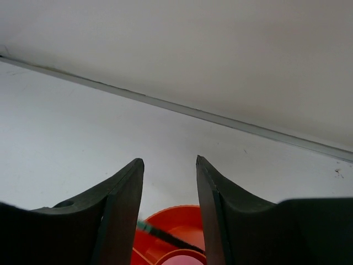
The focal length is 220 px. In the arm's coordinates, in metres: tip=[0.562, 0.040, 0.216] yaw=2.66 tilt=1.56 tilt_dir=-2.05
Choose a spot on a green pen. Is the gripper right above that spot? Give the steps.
Green pen: pixel (160, 234)
Where the gripper would land: (184, 208)
Gap right in the picture ≈ -0.026 m
Gap up in the picture ≈ -0.021 m
Picture right, in the arm's axes = (cos(yaw), sin(yaw)) = (cos(2.66), sin(2.66)) = (-0.886, 0.463)
Picture up, in the arm's axes = (-sin(yaw), cos(yaw)) = (-0.463, -0.886)
Move = gap right * picture right + gap up * picture up = -0.026 * (-0.886, 0.463) + (-0.021) * (-0.463, -0.886) = (0.033, 0.007) m
Target = tip + move = (0.562, 0.040) + (0.033, 0.007) = (0.595, 0.047) m
Distance to move = sqrt(0.033^2 + 0.007^2) = 0.034 m
Lined up (within 0.02 m)? 0.034 >= 0.02, so no
